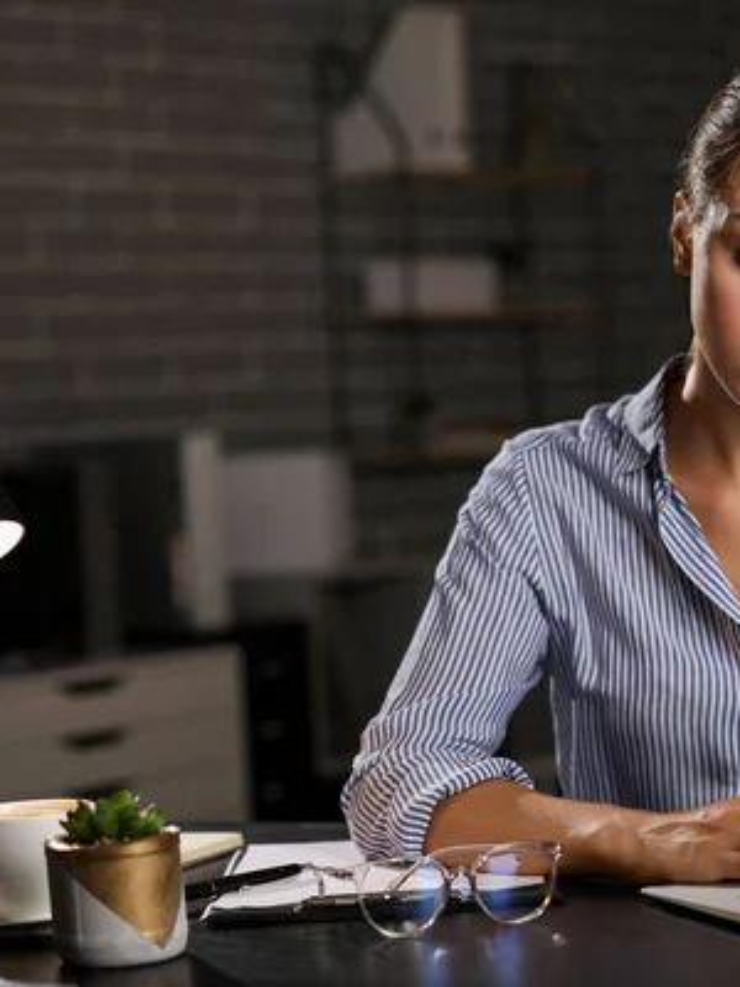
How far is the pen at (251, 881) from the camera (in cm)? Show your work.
Edge pixels: (185, 893), (305, 865)
True size across the view ~ 8.6 cm
Apparent size = sqrt((305 - 185)**2 + (893 - 865)**2) = 123 px
Focal length ~ 3880 px
Distance from the camera = focal length * true size / apparent size = 3880 * 8.6 / 123 = 271.3 cm
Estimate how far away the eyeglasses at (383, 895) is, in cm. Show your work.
Edge pixels: (206, 913), (557, 879)
True size across the view ~ 23.3 cm
Apparent size = sqrt((557 - 206)**2 + (913 - 879)**2) = 353 px
Distance from the camera = focal length * true size / apparent size = 3880 * 23.3 / 353 = 256.1 cm
